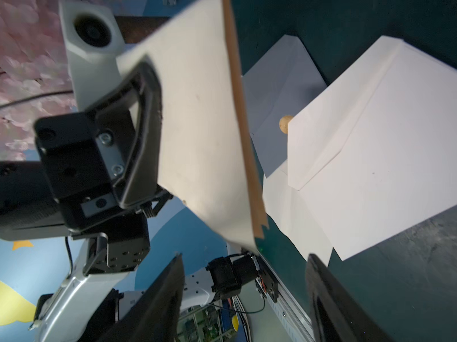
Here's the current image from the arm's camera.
How close are the fingertips to the paper near (x=283, y=82), distance-wise? [cm] Roughly is fine.
27
